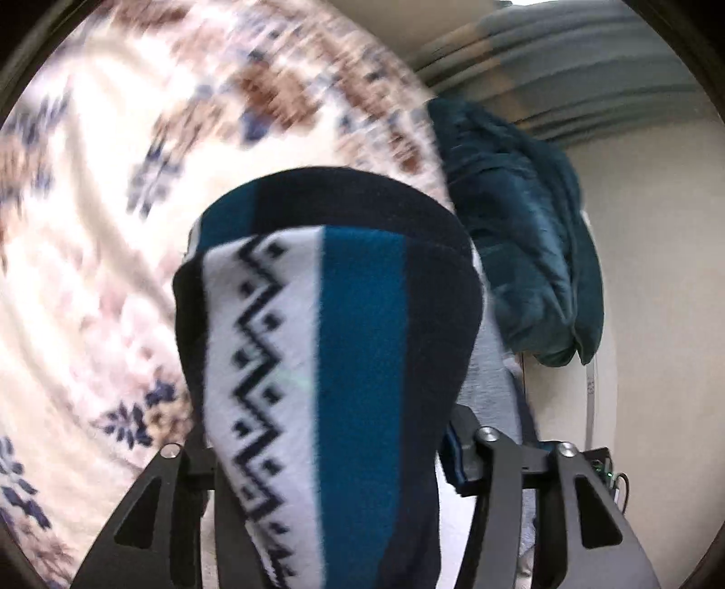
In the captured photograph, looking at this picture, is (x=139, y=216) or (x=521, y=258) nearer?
(x=139, y=216)

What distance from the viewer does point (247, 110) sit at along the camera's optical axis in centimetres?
30.6

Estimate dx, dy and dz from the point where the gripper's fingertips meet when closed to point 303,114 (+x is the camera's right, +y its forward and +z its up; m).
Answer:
(-0.104, 0.249, 0.365)

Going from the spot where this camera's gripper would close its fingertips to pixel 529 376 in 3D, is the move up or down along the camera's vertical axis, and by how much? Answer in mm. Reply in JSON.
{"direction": "down", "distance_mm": 301}

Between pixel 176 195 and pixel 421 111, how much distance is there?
0.729m

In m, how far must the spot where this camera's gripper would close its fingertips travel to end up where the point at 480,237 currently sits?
0.556

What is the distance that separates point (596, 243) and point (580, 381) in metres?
0.686

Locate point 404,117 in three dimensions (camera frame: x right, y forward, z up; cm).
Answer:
(10.4, 57.9, 48.8)

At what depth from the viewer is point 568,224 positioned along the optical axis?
0.565 m

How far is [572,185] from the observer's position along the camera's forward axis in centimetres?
54.7

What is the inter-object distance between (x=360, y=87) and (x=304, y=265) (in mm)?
675

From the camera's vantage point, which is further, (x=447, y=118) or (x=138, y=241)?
(x=447, y=118)

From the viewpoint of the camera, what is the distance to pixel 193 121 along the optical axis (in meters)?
0.247

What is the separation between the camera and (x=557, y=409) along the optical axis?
0.998 metres

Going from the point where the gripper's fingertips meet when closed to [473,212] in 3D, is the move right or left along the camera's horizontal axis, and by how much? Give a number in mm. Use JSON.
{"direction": "right", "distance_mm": 260}

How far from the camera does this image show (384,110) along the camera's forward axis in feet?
1.742

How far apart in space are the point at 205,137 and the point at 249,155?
2.77 inches

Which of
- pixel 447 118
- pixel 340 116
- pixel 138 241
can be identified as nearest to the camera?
pixel 138 241

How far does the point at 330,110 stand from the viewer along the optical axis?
0.422 metres

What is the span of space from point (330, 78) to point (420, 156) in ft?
0.923

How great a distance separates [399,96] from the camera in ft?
1.971

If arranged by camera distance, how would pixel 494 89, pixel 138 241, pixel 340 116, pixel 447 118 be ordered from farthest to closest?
pixel 494 89
pixel 447 118
pixel 340 116
pixel 138 241

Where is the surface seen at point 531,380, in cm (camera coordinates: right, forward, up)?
(80.9, 111.8, -35.8)

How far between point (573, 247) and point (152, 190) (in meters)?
0.892

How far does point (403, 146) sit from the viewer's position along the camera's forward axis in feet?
1.759

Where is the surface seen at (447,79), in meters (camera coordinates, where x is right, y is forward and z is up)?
(0.354, 0.830, 0.967)
